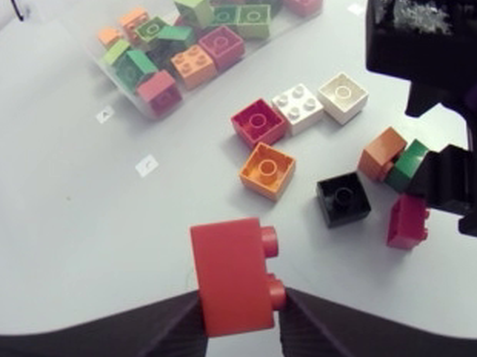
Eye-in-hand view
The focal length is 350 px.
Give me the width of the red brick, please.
0.7 inches
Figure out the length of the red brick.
1.2 inches
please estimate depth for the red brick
3.6 inches
